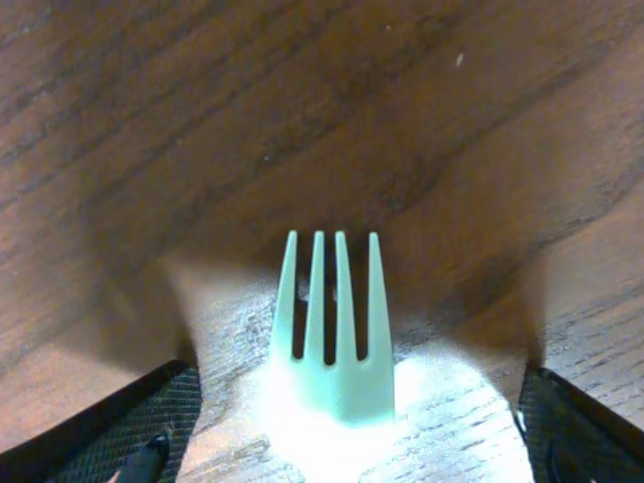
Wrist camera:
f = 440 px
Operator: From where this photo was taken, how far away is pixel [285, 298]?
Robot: 87 millimeters
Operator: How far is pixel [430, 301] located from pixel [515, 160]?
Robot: 32 millimeters
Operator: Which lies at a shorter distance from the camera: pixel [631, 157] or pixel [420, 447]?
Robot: pixel [631, 157]
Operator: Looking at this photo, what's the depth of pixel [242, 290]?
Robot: 90 millimeters
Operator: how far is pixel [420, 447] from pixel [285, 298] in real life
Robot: 50 millimeters
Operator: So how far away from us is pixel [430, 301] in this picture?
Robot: 86 millimeters
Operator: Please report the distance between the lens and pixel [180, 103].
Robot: 78 millimeters
